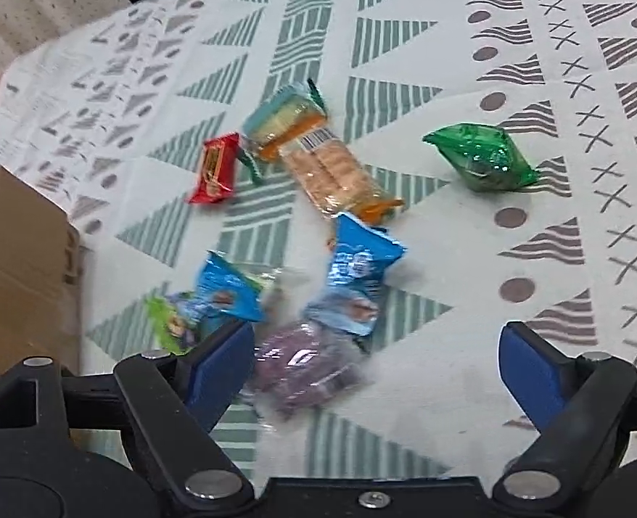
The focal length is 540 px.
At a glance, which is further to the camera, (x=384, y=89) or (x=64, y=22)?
(x=64, y=22)

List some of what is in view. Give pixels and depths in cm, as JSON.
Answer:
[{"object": "purple packet", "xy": [305, 370], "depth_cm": 26.2}, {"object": "red bar", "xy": [215, 170], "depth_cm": 38.3}, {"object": "green packet", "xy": [479, 156], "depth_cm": 26.9}]

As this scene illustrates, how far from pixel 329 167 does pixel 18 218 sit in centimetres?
21.9

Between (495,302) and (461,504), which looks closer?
(461,504)

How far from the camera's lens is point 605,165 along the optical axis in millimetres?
276

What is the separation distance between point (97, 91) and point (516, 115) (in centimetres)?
49.0

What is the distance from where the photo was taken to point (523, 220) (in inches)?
11.08

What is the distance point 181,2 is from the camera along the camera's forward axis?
0.61 m

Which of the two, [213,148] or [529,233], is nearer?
[529,233]

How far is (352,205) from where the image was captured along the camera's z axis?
30.4cm

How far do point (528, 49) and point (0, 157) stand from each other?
2.037 feet

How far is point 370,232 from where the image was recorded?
279 mm

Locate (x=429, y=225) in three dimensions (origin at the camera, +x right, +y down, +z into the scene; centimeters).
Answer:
(6.3, -1.8, 30.3)

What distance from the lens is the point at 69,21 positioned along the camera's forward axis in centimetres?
90.0

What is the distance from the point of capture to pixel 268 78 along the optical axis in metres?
0.45

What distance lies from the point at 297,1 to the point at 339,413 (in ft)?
1.35

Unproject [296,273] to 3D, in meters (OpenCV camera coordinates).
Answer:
(-0.013, 0.008, 0.321)

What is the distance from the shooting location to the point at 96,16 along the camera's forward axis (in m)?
0.94
